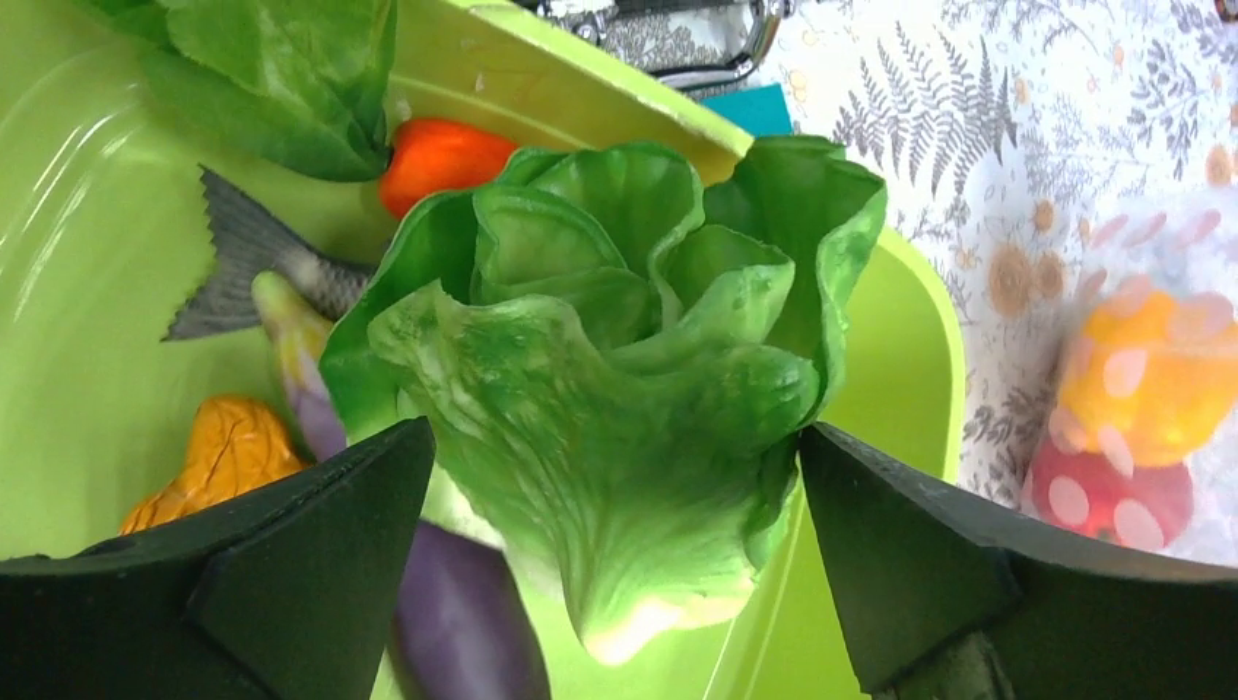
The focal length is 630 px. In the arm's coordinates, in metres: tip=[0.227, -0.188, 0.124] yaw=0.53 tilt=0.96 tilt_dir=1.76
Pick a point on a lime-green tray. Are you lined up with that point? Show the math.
Lime-green tray: at (105, 248)
Going straight down, the gripper lands at: (612, 435)
Gap right in the picture ≈ -0.124 m
Gap up in the picture ≈ 0.052 m
Picture right, in the arm's axes = (cos(yaw), sin(yaw)) = (cos(0.53), sin(0.53)) = (0.863, 0.506)
Picture up, in the arm's axes = (-sin(yaw), cos(yaw)) = (-0.506, 0.863)
Move = gap right * picture right + gap up * picture up = -0.124 * (0.863, 0.506) + 0.052 * (-0.506, 0.863) = (-0.133, -0.018) m
Target = tip + move = (0.227, -0.188) + (-0.133, -0.018) = (0.094, -0.206) m
Distance to move = sqrt((-0.133)^2 + (-0.018)^2) = 0.134 m
Lined up (within 0.02 m)? 0.134 >= 0.02, so no
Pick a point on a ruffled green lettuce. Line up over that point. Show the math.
Ruffled green lettuce: at (599, 317)
Going straight down, the gripper lands at: (612, 435)
Gap right in the picture ≈ -0.009 m
Gap up in the picture ≈ 0.027 m
Picture right, in the arm's axes = (cos(yaw), sin(yaw)) = (cos(0.53), sin(0.53)) = (0.863, 0.506)
Picture up, in the arm's axes = (-sin(yaw), cos(yaw)) = (-0.506, 0.863)
Move = gap right * picture right + gap up * picture up = -0.009 * (0.863, 0.506) + 0.027 * (-0.506, 0.863) = (-0.021, 0.019) m
Target = tip + move = (0.227, -0.188) + (-0.021, 0.019) = (0.206, -0.169) m
Distance to move = sqrt((-0.021)^2 + 0.019^2) = 0.028 m
Lined up to begin with (within 0.02 m)? 0.028 >= 0.02, so no
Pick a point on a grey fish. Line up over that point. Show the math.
Grey fish: at (260, 247)
Going straight down, the gripper lands at: (612, 435)
Gap right in the picture ≈ -0.082 m
Gap up in the picture ≈ 0.055 m
Picture right, in the arm's axes = (cos(yaw), sin(yaw)) = (cos(0.53), sin(0.53)) = (0.863, 0.506)
Picture up, in the arm's axes = (-sin(yaw), cos(yaw)) = (-0.506, 0.863)
Move = gap right * picture right + gap up * picture up = -0.082 * (0.863, 0.506) + 0.055 * (-0.506, 0.863) = (-0.099, 0.006) m
Target = tip + move = (0.227, -0.188) + (-0.099, 0.006) = (0.128, -0.182) m
Distance to move = sqrt((-0.099)^2 + 0.006^2) = 0.099 m
Lined up to begin with (within 0.02 m)? 0.099 >= 0.02, so no
